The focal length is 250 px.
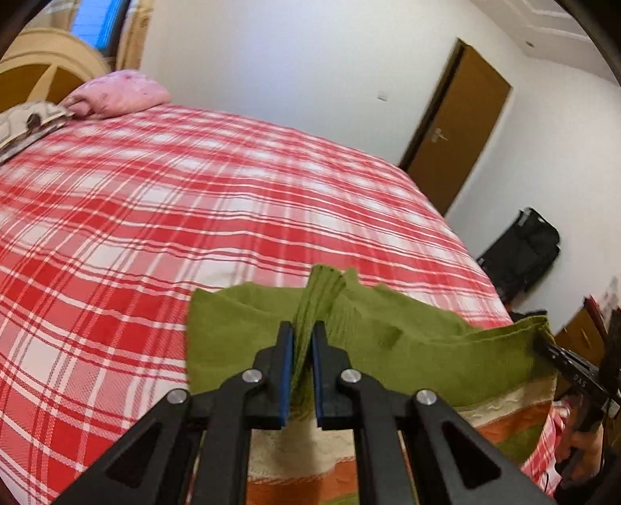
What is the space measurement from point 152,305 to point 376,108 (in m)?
2.308

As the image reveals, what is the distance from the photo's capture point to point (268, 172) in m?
0.575

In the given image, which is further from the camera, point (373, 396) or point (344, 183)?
point (344, 183)

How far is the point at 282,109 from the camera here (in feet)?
6.032

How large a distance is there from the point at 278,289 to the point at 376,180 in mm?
695

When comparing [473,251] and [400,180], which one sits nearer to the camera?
[400,180]

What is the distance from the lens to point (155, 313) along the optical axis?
214mm

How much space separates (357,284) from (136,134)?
2.528ft

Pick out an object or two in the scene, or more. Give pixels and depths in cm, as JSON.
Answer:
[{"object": "sweater", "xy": [409, 349], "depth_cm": 24.2}]

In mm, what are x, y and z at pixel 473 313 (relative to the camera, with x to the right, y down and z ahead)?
(344, 123, 419)

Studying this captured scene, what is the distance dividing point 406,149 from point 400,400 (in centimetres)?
254.7

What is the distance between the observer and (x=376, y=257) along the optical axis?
0.439 meters

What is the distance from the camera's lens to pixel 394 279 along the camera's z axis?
0.410 meters

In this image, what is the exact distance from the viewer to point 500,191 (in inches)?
75.21

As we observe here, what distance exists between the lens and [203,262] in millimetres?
292

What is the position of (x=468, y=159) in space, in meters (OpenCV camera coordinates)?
(1.726, -1.034, 2.137)

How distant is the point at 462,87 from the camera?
160.4cm

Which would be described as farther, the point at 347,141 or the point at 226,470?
the point at 347,141
